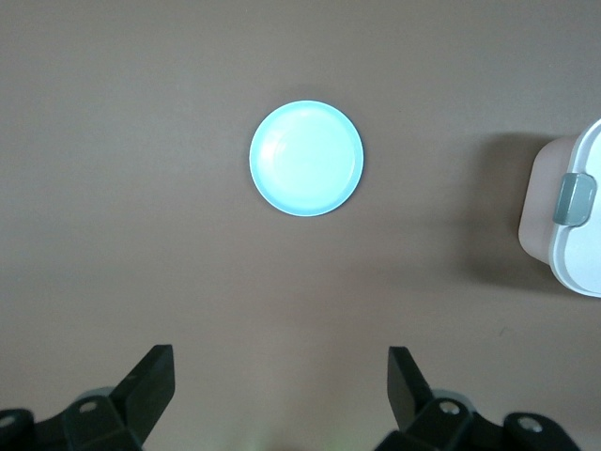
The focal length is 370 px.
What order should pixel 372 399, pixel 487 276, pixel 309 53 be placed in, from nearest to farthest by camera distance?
1. pixel 309 53
2. pixel 487 276
3. pixel 372 399

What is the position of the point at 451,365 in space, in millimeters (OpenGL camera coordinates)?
(267, -246, -653)

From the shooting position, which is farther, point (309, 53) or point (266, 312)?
point (266, 312)

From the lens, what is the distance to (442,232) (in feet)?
2.026

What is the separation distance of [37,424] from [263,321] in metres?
0.562

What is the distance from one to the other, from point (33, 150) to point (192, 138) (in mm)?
284

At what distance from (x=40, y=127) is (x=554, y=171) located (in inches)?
32.22

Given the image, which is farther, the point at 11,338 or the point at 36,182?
the point at 11,338

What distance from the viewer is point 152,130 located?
614mm

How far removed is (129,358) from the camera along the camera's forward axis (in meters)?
0.681

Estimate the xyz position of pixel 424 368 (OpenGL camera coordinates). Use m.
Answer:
(0.220, -0.252, -0.657)

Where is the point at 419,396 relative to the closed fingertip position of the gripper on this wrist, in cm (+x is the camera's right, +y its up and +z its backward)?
(4.7, 0.9, 5.0)

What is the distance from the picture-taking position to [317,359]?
2.176ft

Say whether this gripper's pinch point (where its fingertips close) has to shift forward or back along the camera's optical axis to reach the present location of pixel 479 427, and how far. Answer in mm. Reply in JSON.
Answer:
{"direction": "back", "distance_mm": 63}

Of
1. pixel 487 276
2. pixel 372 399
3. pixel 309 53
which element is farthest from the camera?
pixel 372 399

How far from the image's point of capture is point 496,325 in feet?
2.092

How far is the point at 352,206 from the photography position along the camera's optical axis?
0.618 m

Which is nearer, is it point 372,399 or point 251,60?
point 251,60

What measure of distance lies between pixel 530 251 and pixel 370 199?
26.6 cm

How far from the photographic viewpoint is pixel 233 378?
67.7 centimetres

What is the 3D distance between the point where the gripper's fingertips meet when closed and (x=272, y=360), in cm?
53.6

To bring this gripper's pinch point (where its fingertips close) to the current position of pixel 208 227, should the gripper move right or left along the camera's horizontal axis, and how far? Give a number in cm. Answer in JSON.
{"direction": "left", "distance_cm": 15.5}

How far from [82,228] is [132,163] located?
0.154 m

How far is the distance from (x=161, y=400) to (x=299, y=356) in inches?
21.73

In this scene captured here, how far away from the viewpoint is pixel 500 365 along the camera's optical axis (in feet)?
2.128

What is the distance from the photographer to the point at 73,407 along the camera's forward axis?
10.4 cm

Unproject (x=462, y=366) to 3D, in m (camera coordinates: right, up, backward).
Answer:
(0.287, -0.248, -0.652)
